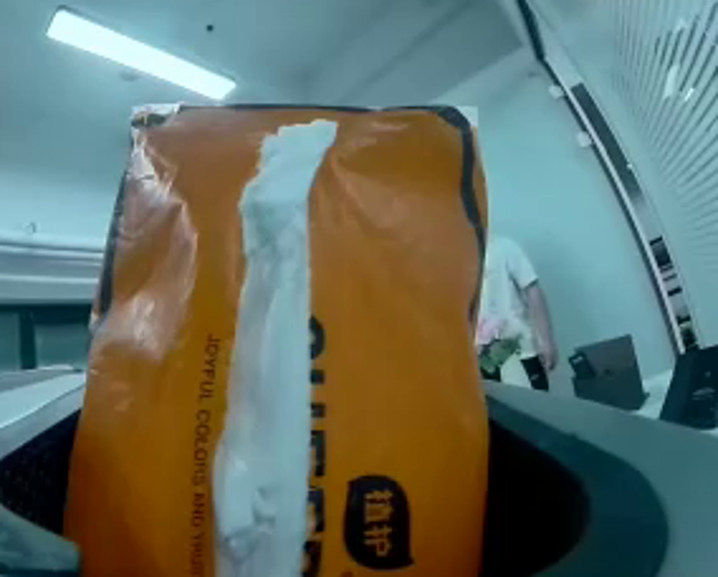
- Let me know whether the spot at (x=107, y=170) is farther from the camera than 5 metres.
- No
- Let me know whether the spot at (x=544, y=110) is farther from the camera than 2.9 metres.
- No
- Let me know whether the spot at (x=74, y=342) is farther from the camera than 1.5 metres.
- Yes
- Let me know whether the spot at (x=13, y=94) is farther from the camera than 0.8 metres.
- Yes
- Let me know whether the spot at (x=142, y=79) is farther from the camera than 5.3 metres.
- No
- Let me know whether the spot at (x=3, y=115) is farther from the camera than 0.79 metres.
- Yes
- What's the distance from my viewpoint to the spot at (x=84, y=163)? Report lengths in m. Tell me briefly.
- 2.48 metres from the camera.
